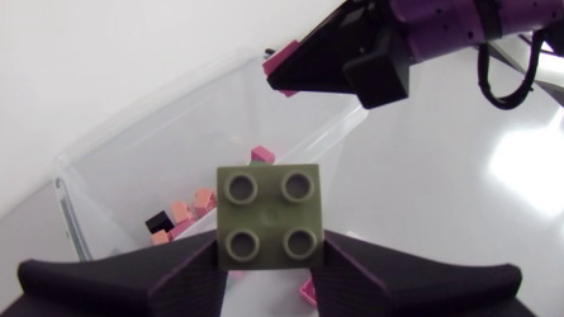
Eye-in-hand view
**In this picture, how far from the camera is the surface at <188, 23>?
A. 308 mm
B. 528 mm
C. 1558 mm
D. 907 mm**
B. 528 mm

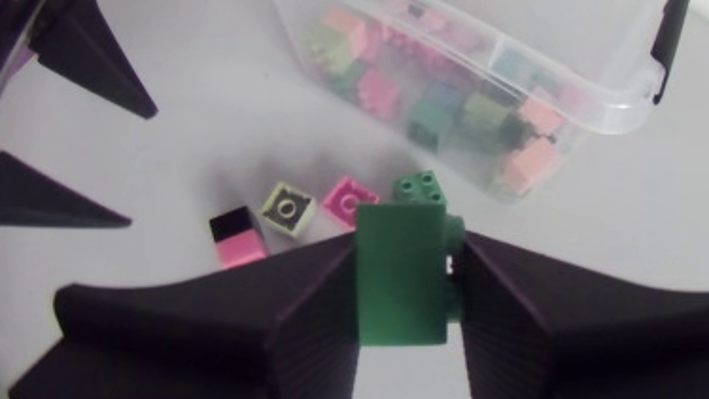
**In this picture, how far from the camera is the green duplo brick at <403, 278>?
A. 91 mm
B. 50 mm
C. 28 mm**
A. 91 mm

